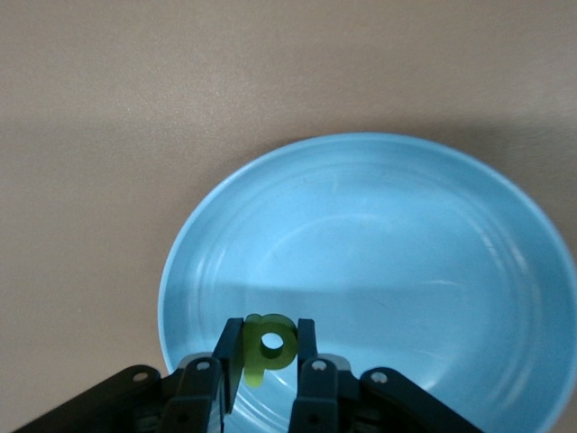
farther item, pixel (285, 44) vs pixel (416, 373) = Pixel (416, 373).
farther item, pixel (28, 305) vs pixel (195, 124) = Pixel (28, 305).
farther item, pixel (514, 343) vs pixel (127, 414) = Pixel (514, 343).
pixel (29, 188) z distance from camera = 7.8 inches.
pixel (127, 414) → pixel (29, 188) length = 6.3 inches.
